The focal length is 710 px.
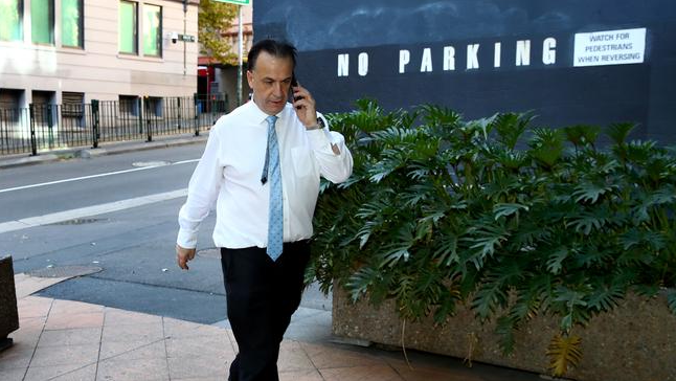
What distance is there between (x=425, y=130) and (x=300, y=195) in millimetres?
1450

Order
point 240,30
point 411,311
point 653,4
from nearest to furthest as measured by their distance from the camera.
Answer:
point 411,311 → point 653,4 → point 240,30

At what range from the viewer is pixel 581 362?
4180 millimetres

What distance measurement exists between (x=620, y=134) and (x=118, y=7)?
87.5ft

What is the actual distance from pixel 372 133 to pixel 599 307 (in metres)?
1.93

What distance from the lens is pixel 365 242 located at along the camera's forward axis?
4234 millimetres

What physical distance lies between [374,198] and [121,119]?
22.3 m

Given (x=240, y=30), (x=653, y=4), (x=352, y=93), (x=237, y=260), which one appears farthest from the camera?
(x=240, y=30)

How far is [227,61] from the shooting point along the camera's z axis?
122ft

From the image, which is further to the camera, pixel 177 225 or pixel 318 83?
pixel 177 225

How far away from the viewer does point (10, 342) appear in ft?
16.3

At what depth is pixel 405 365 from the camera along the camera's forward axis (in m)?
4.57

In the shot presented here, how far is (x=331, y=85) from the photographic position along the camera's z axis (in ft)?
26.0

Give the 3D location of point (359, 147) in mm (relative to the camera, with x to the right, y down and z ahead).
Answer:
(149, -302, 4910)

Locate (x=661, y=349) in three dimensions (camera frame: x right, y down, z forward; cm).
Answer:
(180, 88, 393)

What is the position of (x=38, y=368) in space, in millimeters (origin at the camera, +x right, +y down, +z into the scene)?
(-1940, 1155, 4570)

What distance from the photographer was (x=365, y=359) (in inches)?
184

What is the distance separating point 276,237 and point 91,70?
2529 cm

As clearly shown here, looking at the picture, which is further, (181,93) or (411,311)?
(181,93)

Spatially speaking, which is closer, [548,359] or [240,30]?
[548,359]

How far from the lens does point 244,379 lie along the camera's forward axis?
3334 mm

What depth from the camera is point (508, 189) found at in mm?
4023

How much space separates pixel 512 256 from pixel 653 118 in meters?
2.61
